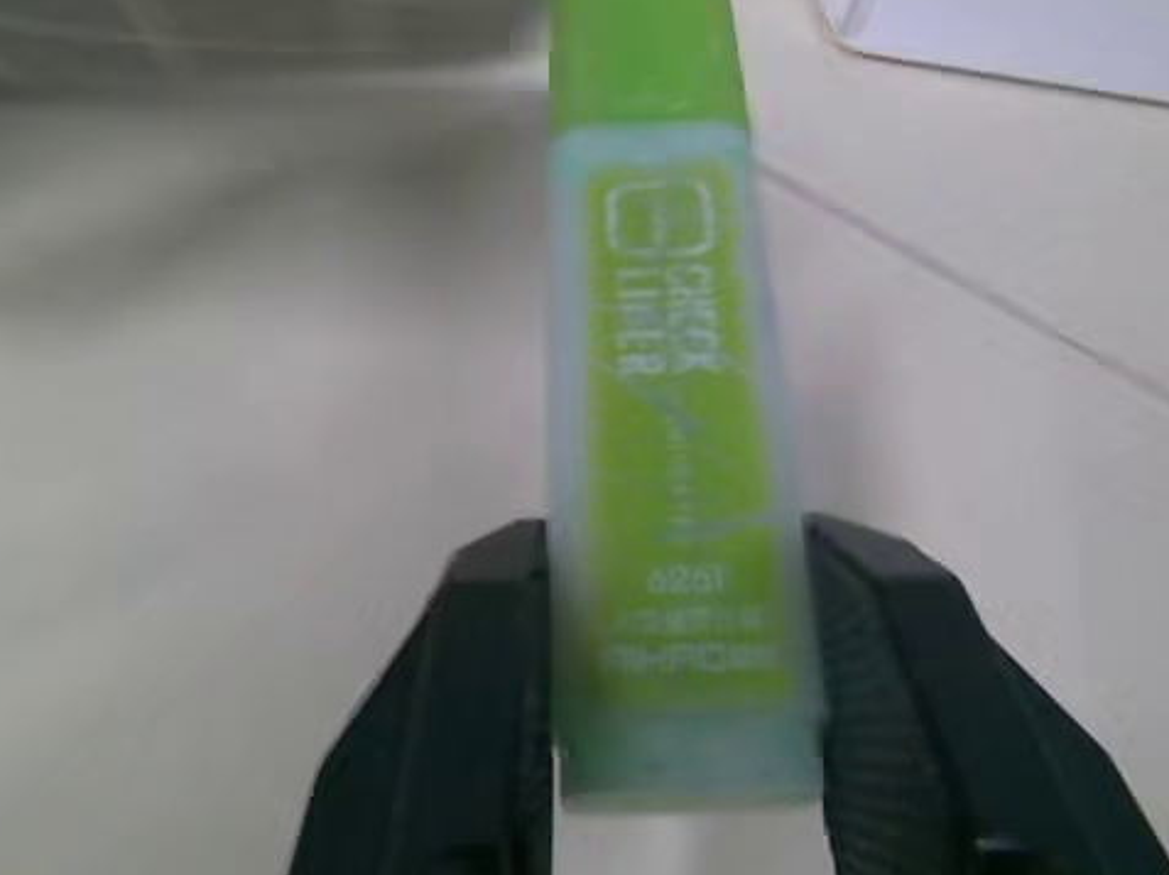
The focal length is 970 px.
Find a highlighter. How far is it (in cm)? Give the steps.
Position in the image: (672, 484)
Edges: (549, 380), (777, 374)
Apparent size = √((777 - 549)² + (380 - 374)²) = 228 px
Actual size ≈ 2.2 cm
Distance = focal length × actual size / apparent size = 970 × 2.2 / 228 = 9.4 cm
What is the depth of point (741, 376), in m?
0.092
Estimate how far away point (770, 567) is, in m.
0.084
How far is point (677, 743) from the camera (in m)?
0.079
